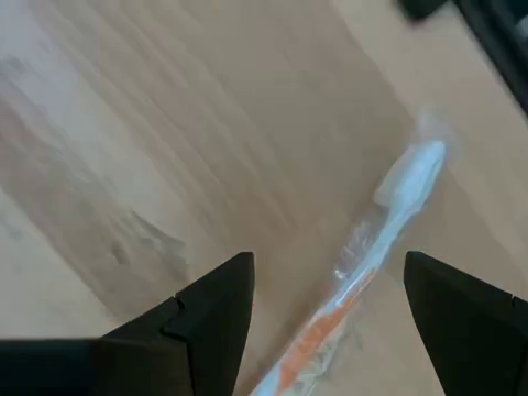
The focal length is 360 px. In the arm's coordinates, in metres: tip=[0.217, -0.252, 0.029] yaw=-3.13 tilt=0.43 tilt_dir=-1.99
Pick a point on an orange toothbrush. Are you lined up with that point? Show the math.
Orange toothbrush: at (380, 237)
Where the gripper would land: (306, 253)
Offset right in the picture ~ 0.028 m
Offset up in the picture ~ 0.007 m
Picture right, in the arm's axes = (cos(yaw), sin(yaw)) = (cos(-3.13), sin(-3.13)) = (-1.000, -0.012)
Picture up, in the arm's axes = (-sin(yaw), cos(yaw)) = (0.012, -1.000)
Move = offset right * picture right + offset up * picture up = 0.028 * (-1.000, -0.012) + 0.007 * (0.012, -1.000) = (-0.028, -0.007) m
Target = tip + move = (0.217, -0.252) + (-0.028, -0.007) = (0.189, -0.259) m
Distance to move = sqrt((-0.028)**2 + (-0.007)**2) = 0.029 m
Lined up (within 0.02 m)? 0.029 >= 0.02, so no
